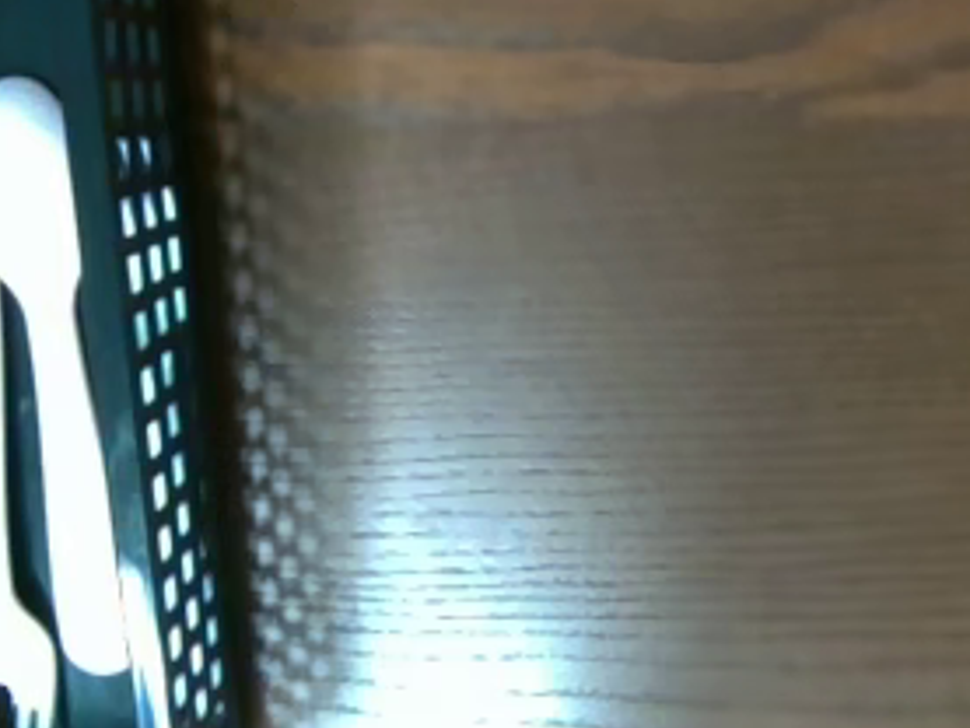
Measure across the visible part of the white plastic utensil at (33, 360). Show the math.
Real size ≈ 15.4 cm
Endpoints: (0, 82), (70, 663)
Size in pixels = sqrt((70 - 0)^2 + (663 - 82)^2) = 585 px
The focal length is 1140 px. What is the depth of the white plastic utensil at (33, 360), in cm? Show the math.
Depth = focal length * real size / size in pixels = 1140 * 15.4 / 585 = 30.0 cm
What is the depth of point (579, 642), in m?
0.32
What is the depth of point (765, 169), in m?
0.28
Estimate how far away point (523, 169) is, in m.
0.29
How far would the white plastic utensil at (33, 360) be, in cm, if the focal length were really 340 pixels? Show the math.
Depth = focal length * real size / size in pixels = 340 * 15.4 / 585 = 9.0 cm
